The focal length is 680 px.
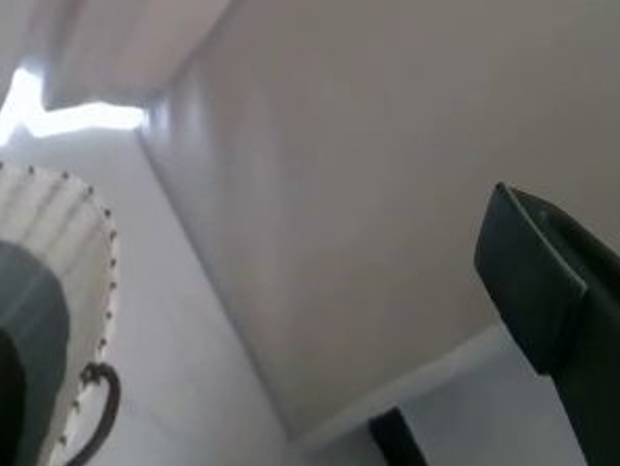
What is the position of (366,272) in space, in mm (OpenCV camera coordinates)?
(82, 62, 1097)

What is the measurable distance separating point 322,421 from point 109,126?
2.265 feet

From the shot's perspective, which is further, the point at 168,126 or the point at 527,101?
the point at 168,126

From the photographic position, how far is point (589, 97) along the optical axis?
2.860 ft

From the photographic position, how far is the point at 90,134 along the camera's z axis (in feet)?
4.132

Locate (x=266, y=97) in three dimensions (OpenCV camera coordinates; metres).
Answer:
(-0.082, -0.241, 1.194)

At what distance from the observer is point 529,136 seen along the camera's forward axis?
0.920 meters

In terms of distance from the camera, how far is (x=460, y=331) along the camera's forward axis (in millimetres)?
996

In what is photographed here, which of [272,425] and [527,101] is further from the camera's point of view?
[272,425]

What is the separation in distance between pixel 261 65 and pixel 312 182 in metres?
0.232

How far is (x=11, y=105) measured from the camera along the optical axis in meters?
1.138

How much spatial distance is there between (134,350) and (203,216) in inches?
12.07

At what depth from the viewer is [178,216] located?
133.7cm

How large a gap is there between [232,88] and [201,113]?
3.64 inches

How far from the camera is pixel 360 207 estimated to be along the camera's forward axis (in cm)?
109.6

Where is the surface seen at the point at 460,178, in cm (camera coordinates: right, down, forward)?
(20.0, -7.6, 98.2)

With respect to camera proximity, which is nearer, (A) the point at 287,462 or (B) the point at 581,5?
(B) the point at 581,5

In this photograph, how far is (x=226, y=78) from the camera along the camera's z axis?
48.79 inches

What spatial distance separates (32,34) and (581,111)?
0.812 m

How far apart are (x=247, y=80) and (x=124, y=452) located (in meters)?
0.679

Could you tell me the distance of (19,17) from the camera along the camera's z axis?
985 mm
